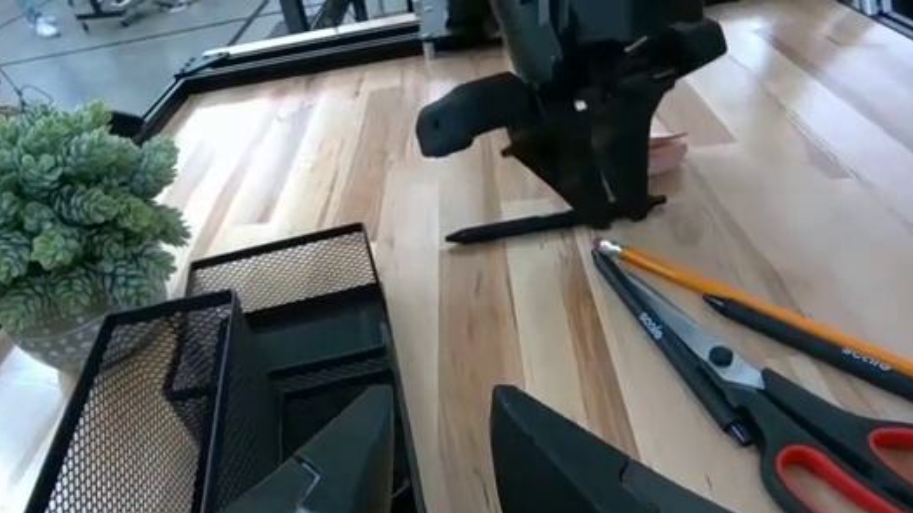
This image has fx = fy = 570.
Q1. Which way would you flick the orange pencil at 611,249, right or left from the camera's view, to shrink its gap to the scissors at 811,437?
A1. right

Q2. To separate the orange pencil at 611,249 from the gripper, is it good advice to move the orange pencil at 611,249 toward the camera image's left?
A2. no

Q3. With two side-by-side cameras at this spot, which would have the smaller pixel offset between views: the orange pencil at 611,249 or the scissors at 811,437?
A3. the orange pencil

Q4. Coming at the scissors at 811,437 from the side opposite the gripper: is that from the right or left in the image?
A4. right

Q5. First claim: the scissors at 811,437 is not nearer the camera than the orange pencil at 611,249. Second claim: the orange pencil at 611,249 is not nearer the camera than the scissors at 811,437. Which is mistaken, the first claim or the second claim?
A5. the first claim

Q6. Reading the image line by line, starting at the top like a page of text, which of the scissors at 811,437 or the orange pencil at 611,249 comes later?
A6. the scissors

